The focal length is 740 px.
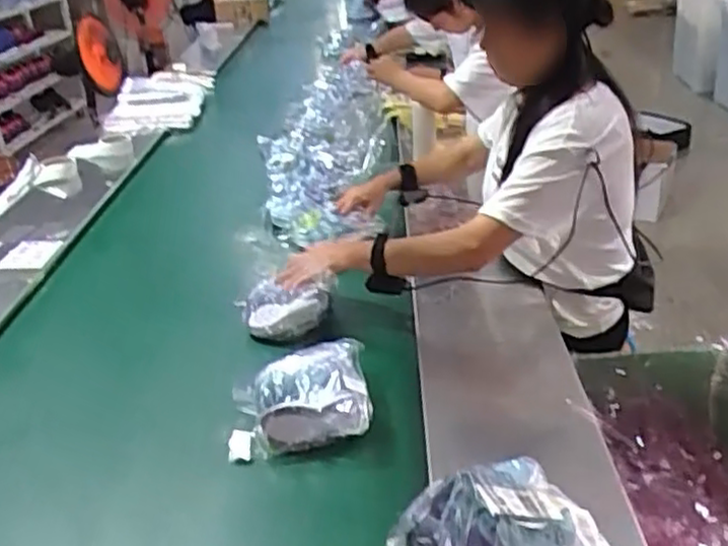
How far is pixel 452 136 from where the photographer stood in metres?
2.269

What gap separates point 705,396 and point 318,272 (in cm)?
74.0

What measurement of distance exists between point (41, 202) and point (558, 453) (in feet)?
5.034

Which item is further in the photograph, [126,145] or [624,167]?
[126,145]

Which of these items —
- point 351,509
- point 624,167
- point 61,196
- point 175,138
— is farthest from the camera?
point 175,138

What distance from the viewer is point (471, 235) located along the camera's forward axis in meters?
1.253

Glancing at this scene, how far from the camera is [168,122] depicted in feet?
8.156

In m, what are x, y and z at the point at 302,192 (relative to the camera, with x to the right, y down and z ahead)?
(-0.146, -0.192, 1.757)

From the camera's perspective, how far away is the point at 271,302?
1.335 m

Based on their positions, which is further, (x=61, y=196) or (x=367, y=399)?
(x=61, y=196)

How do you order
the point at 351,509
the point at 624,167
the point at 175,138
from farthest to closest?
1. the point at 175,138
2. the point at 624,167
3. the point at 351,509

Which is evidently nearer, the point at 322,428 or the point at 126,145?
the point at 322,428

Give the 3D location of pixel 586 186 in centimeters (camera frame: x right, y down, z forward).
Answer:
(38.5, -15.0, 127.7)

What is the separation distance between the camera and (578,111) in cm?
128.2

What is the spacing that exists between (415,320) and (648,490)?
53.7cm

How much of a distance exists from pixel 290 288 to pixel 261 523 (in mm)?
445

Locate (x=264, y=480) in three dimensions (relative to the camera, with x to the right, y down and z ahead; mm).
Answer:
(-143, 298, 1059)

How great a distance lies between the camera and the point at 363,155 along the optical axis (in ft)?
6.378

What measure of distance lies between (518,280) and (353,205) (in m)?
0.408

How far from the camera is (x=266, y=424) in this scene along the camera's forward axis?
1085mm

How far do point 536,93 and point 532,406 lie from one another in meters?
0.560

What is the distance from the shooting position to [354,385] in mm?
1095

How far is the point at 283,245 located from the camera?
1639 mm
